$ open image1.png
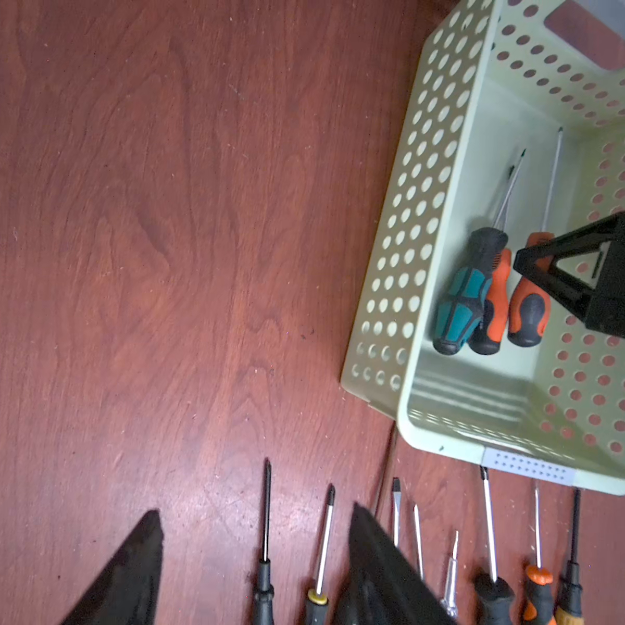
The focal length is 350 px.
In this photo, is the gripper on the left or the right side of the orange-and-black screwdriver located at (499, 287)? left
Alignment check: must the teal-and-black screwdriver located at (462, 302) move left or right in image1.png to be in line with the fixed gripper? left
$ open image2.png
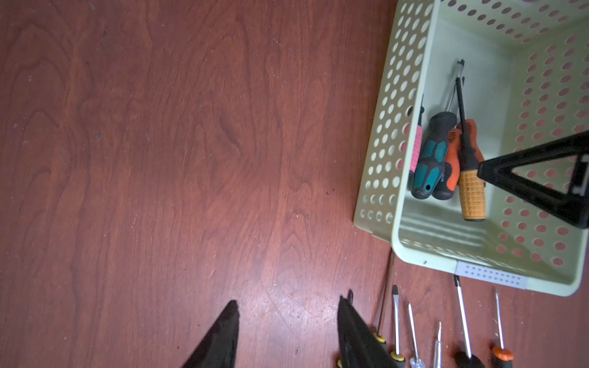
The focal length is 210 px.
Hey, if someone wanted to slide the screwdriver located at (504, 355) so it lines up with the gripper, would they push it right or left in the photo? left
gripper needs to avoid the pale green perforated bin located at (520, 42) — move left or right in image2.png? left
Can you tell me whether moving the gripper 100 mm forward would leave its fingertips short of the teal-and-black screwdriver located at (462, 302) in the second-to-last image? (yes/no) yes
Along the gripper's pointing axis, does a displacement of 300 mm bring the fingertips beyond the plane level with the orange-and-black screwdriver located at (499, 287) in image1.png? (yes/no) yes
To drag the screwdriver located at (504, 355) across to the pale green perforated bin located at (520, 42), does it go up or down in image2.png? up
